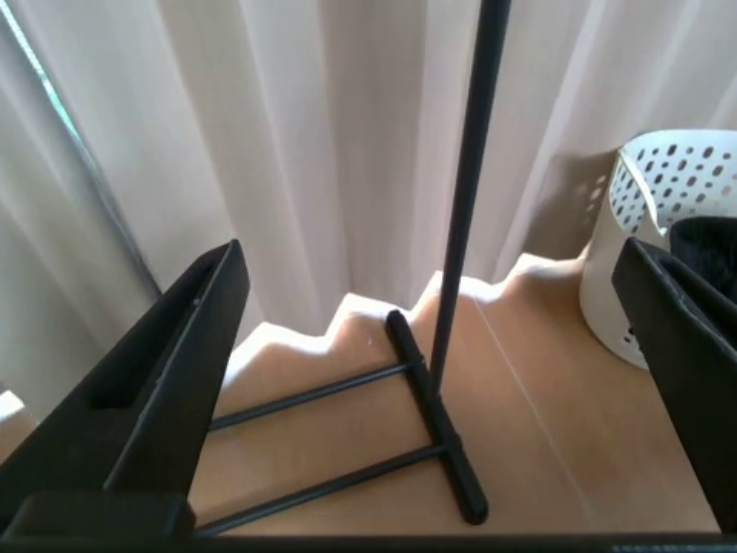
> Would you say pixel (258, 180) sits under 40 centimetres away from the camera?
No.
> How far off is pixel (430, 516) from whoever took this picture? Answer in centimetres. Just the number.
78.7
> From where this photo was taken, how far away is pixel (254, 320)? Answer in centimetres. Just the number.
94.4
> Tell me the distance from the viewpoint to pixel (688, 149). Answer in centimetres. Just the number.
92.6
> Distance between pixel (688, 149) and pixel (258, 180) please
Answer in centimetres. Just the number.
80.9
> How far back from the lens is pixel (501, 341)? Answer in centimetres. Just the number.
99.6
